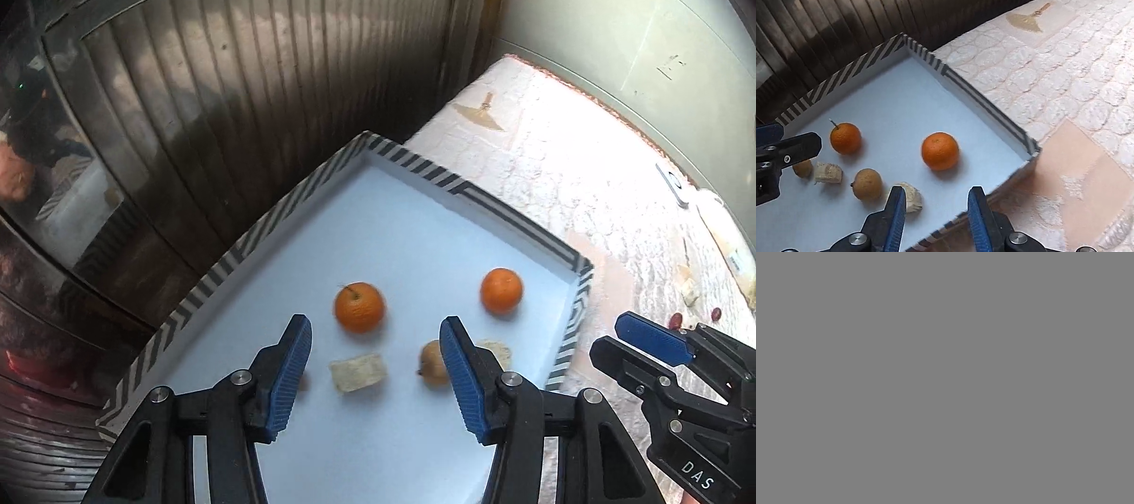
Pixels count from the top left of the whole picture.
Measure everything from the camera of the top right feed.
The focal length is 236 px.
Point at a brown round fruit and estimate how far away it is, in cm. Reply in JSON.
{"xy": [867, 184], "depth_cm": 18.8}
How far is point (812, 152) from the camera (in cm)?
15.7
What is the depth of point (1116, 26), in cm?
25.8
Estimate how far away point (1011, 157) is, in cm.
19.5
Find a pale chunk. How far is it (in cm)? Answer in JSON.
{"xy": [828, 173], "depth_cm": 20.1}
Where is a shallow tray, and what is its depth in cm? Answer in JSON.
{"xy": [981, 100], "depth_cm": 20.1}
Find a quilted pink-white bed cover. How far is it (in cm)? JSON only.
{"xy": [1103, 130], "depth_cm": 18.4}
